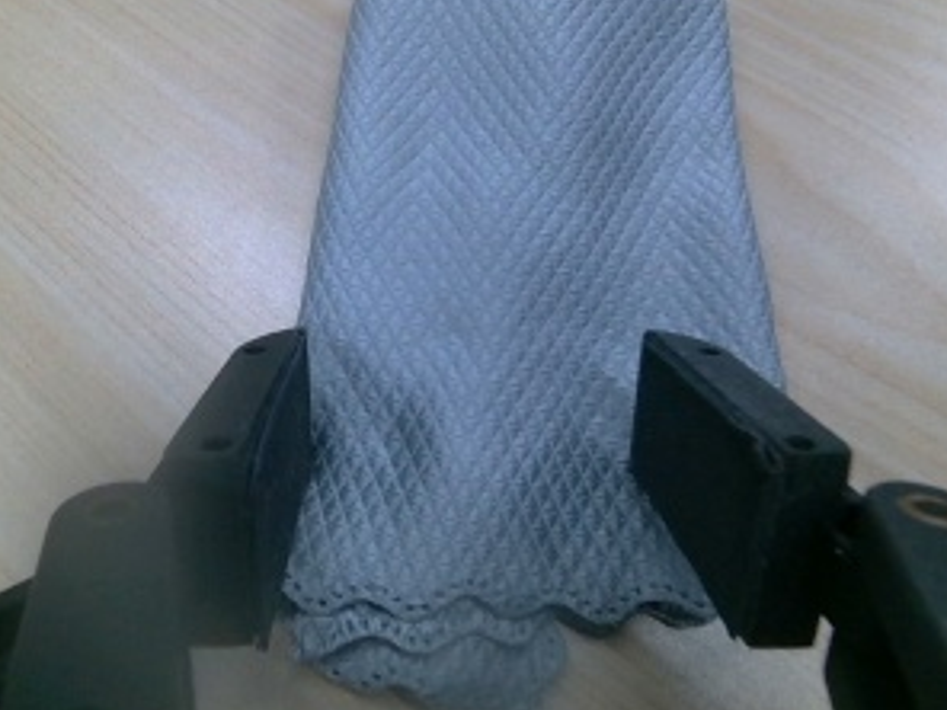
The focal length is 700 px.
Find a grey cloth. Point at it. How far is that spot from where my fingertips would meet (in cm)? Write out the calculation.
Where the fingertips would meet: pixel (466, 382), depth ~ 11.2 cm
Grey cloth: pixel (532, 231), depth ~ 10.4 cm
Ahead = object depth - fingertip depth = 10.4 - 11.2 = -0.8 cm
Right of the fingertips ~ 0.9 cm
Down from the fingertips ~ -2.3 cm
Distance = sqrt(ahead**2 + right**2 + down**2) = sqrt((-0.8)**2 + 0.9**2 + (-2.3)**2) = 2.6 cm
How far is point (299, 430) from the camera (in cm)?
8.6
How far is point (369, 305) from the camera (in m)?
0.101
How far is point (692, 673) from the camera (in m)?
0.099
